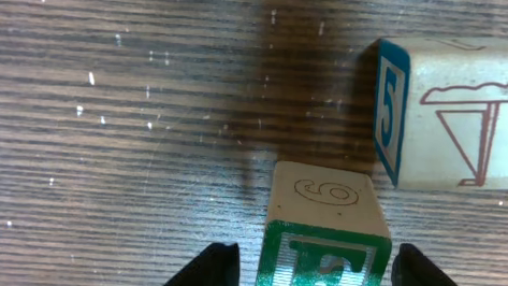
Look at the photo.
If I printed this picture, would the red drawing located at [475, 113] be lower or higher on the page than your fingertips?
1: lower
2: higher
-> 2
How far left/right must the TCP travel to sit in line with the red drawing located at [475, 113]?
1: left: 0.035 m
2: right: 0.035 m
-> 2
